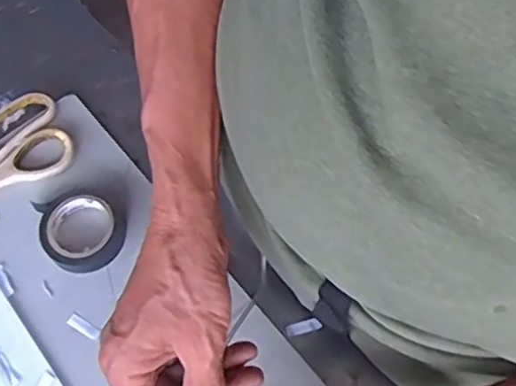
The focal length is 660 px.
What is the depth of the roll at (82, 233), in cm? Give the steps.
Opposite edges: (39, 233), (126, 233)
Physical size ~ 6.4 cm
Size in the image = 126 - 39 = 87 px
Depth = focal length * physical size / size in the image = 660 * 6.4 / 87 = 48.6 cm
